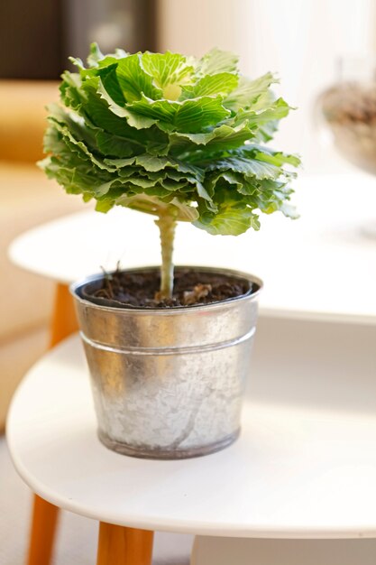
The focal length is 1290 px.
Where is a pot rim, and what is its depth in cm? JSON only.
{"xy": [172, 308], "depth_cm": 90.2}
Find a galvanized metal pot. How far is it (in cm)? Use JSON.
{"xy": [169, 372], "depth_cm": 91.5}
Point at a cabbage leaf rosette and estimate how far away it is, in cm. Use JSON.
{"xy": [171, 142], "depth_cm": 88.8}
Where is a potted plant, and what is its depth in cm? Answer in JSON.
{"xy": [170, 178], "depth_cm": 87.6}
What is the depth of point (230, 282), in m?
0.991
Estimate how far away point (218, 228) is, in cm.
89.5
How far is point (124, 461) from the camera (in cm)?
94.1
